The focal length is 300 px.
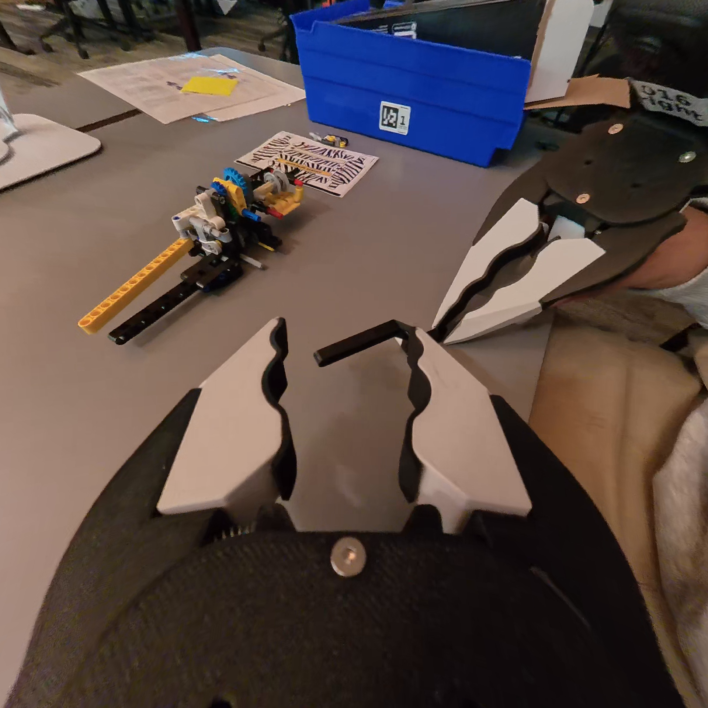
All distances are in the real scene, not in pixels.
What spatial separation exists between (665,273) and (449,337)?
0.14 m

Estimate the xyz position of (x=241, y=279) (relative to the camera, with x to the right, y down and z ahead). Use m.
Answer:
(-0.094, -0.062, 0.248)

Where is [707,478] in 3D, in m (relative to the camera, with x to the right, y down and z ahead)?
(0.200, 0.070, 0.168)

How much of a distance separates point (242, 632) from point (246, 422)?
4.6cm

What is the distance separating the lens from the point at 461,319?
20.3 centimetres

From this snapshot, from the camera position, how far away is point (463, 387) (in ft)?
0.31

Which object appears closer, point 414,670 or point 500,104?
point 414,670

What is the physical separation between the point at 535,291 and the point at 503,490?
0.15 meters

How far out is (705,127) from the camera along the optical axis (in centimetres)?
14.6

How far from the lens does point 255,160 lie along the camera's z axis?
359mm

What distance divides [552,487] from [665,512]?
7.04 inches

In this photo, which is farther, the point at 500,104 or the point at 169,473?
the point at 500,104

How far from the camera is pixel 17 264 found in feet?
0.80

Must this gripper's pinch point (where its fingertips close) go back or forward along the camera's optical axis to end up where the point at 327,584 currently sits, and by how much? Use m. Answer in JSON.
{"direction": "back", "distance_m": 0.106}

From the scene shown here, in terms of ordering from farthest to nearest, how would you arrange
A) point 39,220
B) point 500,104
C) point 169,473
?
point 500,104 > point 39,220 > point 169,473

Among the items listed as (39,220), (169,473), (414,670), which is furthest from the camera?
(39,220)

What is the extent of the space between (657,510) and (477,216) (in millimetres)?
283

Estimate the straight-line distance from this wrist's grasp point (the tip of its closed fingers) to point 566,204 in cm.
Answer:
15.3

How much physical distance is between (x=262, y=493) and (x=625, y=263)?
202 millimetres

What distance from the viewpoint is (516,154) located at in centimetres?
40.9

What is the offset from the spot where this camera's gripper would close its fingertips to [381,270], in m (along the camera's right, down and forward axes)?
(0.024, -0.059, 0.110)

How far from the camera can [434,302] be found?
244mm

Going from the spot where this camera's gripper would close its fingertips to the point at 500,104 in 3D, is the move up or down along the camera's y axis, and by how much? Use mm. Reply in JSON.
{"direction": "up", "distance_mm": 256}

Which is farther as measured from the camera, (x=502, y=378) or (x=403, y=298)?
(x=403, y=298)

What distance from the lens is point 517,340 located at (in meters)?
0.23

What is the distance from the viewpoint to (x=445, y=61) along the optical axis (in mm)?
314

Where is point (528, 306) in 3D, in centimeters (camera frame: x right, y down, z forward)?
(10.6, -2.9, 17.9)
